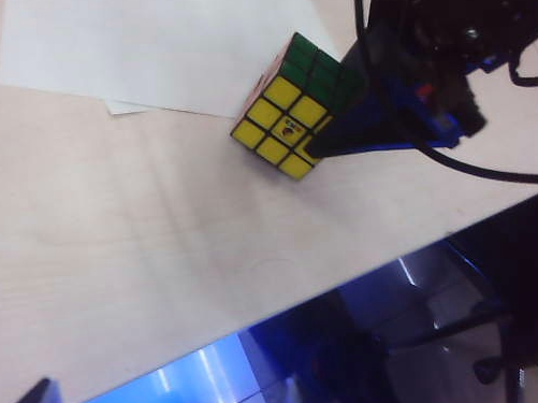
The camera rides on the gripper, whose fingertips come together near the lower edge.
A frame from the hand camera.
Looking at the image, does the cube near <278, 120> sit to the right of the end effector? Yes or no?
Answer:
yes
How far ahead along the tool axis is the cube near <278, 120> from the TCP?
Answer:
Roughly 0.228m.
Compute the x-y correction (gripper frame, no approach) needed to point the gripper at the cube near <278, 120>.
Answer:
Right: 0.046m, down: 0.031m.
